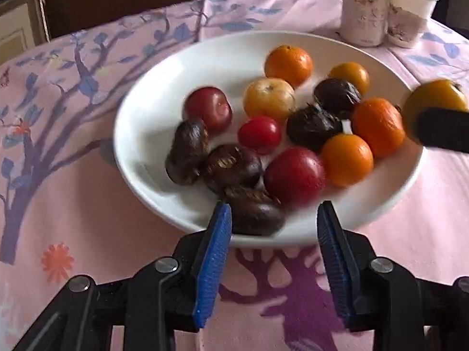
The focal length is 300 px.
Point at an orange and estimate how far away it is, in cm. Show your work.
Pixel: (347, 157)
Edges: (341, 134), (354, 184)
Apparent size = sqrt((354 - 341)^2 + (184 - 134)^2) = 52 px
Physical size ≈ 3.4 cm
Depth = focal length * physical size / apparent size = 300 * 3.4 / 52 = 19.6 cm
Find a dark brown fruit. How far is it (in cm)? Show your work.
Pixel: (187, 152)
Edges: (177, 184), (199, 119)
Apparent size = sqrt((199 - 177)^2 + (184 - 119)^2) = 69 px
Physical size ≈ 4.6 cm
Depth = focal length * physical size / apparent size = 300 * 4.6 / 69 = 20.0 cm
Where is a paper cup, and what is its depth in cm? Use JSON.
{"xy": [411, 3], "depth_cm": 32.4}
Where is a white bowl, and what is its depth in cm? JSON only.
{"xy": [227, 61], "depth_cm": 30.8}
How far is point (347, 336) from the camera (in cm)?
13.6
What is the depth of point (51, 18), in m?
0.785
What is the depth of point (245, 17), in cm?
42.7
